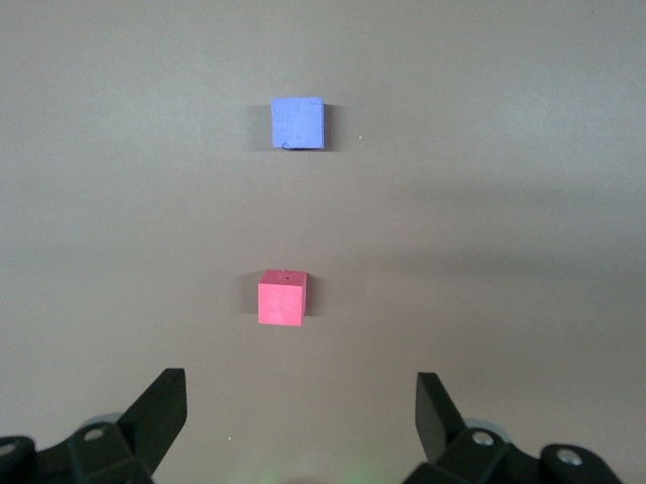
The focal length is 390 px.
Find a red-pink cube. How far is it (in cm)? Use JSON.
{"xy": [281, 287], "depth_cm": 52.7}
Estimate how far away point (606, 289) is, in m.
0.566
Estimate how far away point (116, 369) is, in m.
0.635
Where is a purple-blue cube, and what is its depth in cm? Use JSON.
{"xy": [297, 116], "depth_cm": 47.1}
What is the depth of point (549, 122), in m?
0.515
